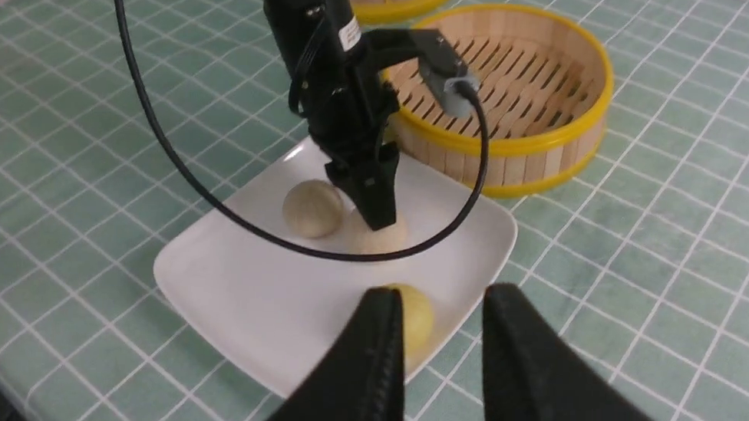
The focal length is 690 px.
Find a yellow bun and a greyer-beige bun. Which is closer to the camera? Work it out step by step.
Yellow bun: pixel (417, 318), depth ≈ 50.8 cm
Greyer-beige bun: pixel (313, 207), depth ≈ 59.0 cm
Depths: 50.8 < 59.0
Closer: yellow bun
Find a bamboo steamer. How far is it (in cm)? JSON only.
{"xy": [519, 165], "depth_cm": 61.9}
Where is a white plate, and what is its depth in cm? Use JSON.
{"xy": [252, 283], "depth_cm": 58.4}
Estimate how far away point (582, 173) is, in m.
0.668
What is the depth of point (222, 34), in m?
0.888
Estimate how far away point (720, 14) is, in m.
0.855
